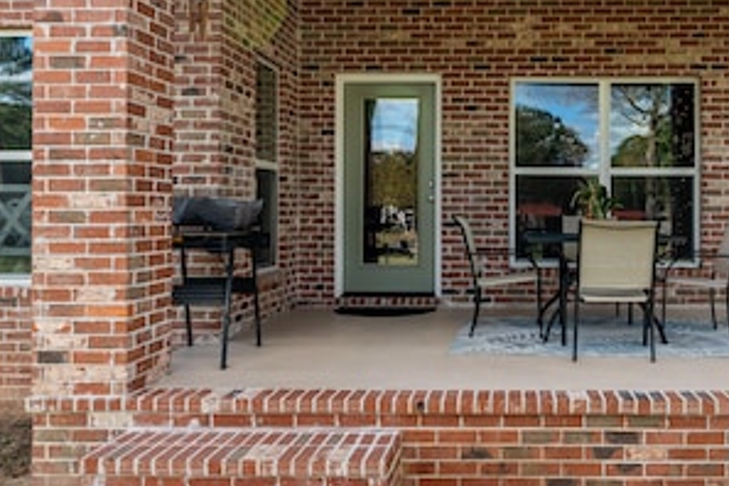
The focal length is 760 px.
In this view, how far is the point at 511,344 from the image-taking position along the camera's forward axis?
4.53 metres

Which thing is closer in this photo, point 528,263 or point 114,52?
point 114,52

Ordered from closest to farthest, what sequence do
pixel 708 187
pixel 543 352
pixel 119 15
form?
pixel 119 15 → pixel 543 352 → pixel 708 187

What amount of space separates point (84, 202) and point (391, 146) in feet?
11.3

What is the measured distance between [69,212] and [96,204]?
12 centimetres

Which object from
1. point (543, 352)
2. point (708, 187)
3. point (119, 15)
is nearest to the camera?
point (119, 15)

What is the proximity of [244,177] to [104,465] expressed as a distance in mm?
2463

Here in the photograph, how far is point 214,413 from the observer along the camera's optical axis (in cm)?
357

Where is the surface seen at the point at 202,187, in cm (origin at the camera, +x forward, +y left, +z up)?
(494, 95, 35)

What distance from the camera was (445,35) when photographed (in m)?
6.43

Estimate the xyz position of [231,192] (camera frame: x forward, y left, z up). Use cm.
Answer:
(514, 81, 34)

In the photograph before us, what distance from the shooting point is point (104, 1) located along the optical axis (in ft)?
11.7

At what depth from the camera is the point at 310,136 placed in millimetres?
6675

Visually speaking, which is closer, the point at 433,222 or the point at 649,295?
the point at 649,295

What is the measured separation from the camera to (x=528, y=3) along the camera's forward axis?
6.29m

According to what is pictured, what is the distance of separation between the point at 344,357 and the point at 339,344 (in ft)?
1.32

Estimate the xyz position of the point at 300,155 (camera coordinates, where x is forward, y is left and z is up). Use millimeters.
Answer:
(6663, 503, 753)

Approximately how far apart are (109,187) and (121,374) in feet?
2.68

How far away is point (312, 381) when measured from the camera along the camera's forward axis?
379 cm

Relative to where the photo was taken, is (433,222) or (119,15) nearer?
(119,15)

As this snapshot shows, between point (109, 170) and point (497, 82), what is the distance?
12.2 ft

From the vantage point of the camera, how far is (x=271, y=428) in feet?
11.5

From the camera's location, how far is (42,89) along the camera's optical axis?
363 cm
